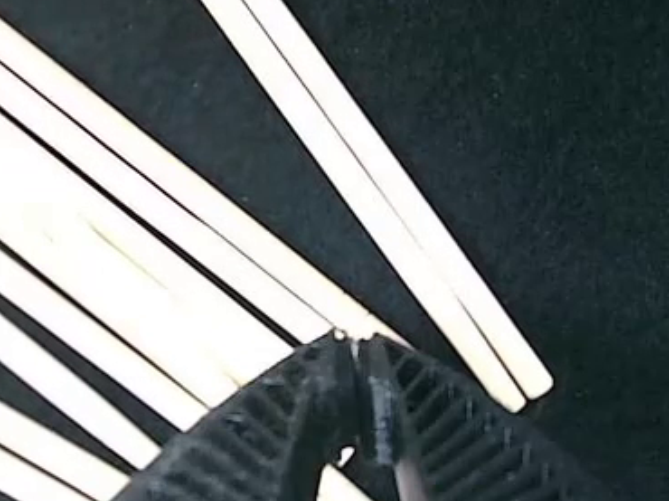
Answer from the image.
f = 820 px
### Would you say the point at (118, 185) or the point at (384, 349) is farther from the camera?
the point at (118, 185)

### Looking at this photo, what's the depth of the point at (433, 132), in metres?
0.150 m

### Range to the point at (577, 335), in metres?
0.148 m

